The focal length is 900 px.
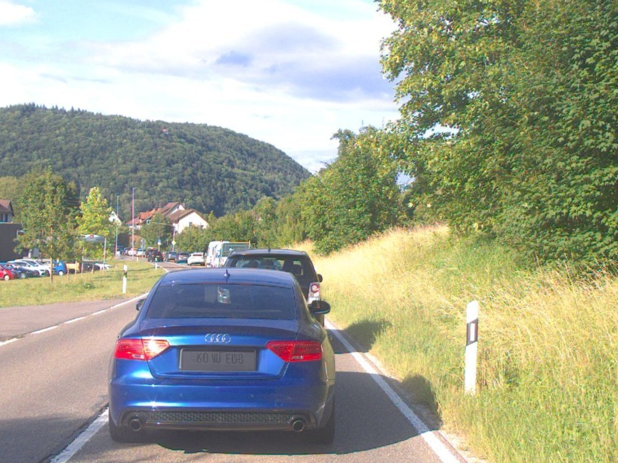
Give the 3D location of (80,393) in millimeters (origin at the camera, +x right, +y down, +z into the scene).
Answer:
(-2497, 1695, 9789)

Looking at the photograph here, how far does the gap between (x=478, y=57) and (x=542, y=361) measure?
47.5ft

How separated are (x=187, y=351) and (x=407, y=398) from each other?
4207mm

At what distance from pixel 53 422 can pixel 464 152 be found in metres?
17.6

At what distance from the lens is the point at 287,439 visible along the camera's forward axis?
7.15 meters

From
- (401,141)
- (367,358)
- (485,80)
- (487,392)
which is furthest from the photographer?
(401,141)

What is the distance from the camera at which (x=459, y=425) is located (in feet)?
26.7

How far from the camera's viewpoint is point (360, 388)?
10529 millimetres

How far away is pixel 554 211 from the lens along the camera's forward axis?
57.0 feet

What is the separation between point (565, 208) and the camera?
694 inches

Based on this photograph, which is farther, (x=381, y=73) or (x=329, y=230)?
(x=329, y=230)

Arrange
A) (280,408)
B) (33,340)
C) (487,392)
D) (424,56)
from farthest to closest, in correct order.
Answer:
(424,56) → (33,340) → (487,392) → (280,408)

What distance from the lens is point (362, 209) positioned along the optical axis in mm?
56818

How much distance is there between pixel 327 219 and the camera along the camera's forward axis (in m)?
63.7

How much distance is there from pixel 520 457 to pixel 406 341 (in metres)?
8.01

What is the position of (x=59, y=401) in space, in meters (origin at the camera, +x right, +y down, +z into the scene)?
(-2.57, 1.67, 9.22)

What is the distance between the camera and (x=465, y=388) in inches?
403

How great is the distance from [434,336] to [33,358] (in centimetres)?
664

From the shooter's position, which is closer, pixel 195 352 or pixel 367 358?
pixel 195 352

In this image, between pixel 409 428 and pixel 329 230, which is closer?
pixel 409 428

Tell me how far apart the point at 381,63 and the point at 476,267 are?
6316 mm

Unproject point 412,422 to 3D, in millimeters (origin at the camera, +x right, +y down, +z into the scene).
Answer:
(975, 1719, 8429)

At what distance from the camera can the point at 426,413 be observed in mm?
8948
